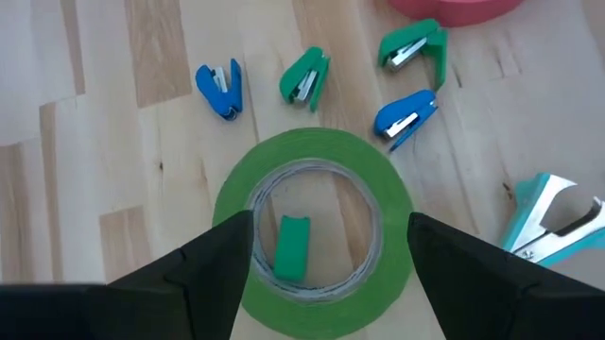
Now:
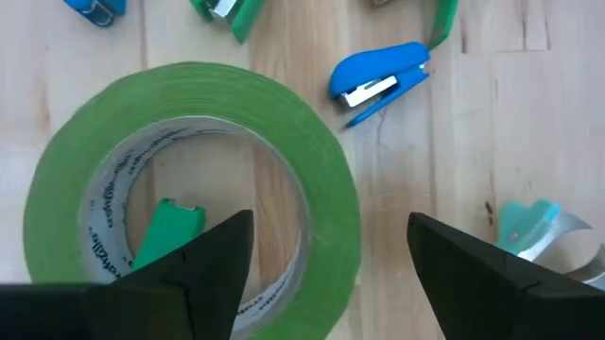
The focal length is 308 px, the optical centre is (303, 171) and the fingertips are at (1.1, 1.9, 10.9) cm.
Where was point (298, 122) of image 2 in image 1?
[361, 152]
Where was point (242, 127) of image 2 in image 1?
[328, 162]
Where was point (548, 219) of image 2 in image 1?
[544, 183]
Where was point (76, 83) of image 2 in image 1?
[218, 156]
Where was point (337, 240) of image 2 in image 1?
[401, 222]
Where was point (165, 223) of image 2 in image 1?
[289, 230]
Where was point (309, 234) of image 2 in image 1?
[381, 220]
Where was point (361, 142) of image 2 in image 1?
[403, 158]
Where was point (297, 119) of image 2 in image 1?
[360, 151]
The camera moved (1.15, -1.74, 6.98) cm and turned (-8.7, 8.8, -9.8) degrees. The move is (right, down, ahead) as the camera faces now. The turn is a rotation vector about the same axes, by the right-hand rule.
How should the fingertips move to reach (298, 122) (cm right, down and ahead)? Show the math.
In image 1: (361, 152)
Lens distortion: small
With the camera's turn undone = (361, 152) rotated by (8.7, -8.8, 9.8) degrees = (320, 111)
Parallax in x = 320 − 298 = 22 px
Pixels from centre = 320 − 303 = 17 px
Depth = (focal length × move right − pixels from centre × move ahead) / parallax = (308 × 1.15 − 17 × 6.98) / 22 = (354.2 − 118.66) / 22 = 235.54 / 22 = 10.7 cm
Right of the camera = (x − centre x) × depth / focal length = (298 − 303) × 10.7 / 308 = -0.2 cm
Down from the camera = (y − centre y) × depth / focal length = (122 − 171) × 10.7 / 308 = -1.7 cm
Offset = (right, down, depth) − fingertips = (-0.2, -1.7, 10.7) − (1.1, 1.9, 10.9) = (-1.3, -3.6, -0.2) cm
Between the fingers? no
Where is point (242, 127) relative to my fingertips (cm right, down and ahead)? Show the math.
In image 1: (328, 162)
Lens distortion: small
With the camera's turn undone = (328, 162) rotated by (8.7, -8.8, 9.8) degrees = (286, 115)
Parallax in x = 286 − 242 = 44 px
Pixels from centre = 286 − 303 = -17 px
Depth = (focal length × move right − pixels from centre × move ahead) / parallax = (308 × 1.15 − (-17) × 6.98) / 44 = (354.2 − (-118.66)) / 44 = 472.86 / 44 = 10.7 cm
Right of the camera = (x − centre x) × depth / focal length = (242 − 303) × 10.7 / 308 = -2.1 cm
Down from the camera = (y − centre y) × depth / focal length = (127 − 171) × 10.7 / 308 = -1.5 cm
Offset = (right, down, depth) − fingertips = (-2.1, -1.5, 10.7) − (1.1, 1.9, 10.9) = (-3.2, -3.4, -0.2) cm
Between the fingers? no
